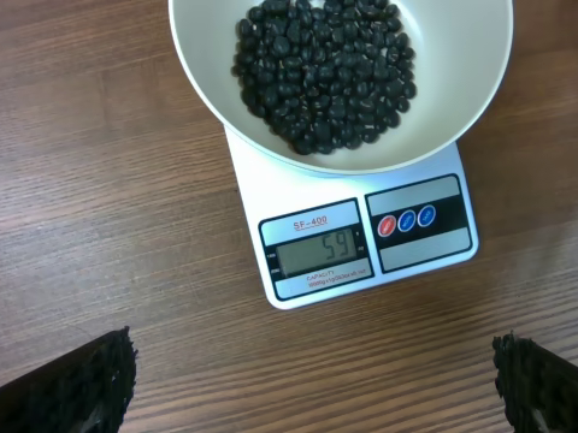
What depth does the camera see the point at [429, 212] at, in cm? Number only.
26.0

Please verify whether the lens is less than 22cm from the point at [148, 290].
No

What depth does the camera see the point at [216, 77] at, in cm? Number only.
21.6

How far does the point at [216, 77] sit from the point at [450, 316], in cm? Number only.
22.5

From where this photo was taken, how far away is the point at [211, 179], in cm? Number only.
28.3

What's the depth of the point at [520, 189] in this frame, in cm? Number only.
28.2

